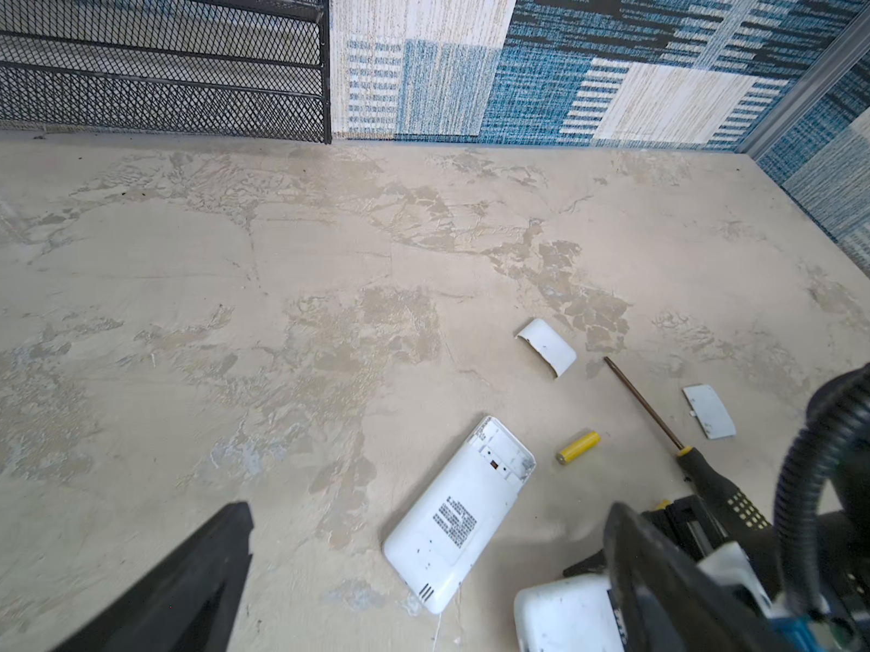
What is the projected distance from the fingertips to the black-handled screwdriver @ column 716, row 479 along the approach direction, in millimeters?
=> 149 mm.
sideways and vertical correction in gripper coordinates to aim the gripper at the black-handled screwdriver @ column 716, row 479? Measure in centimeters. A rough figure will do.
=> 25 cm right and 16 cm down.
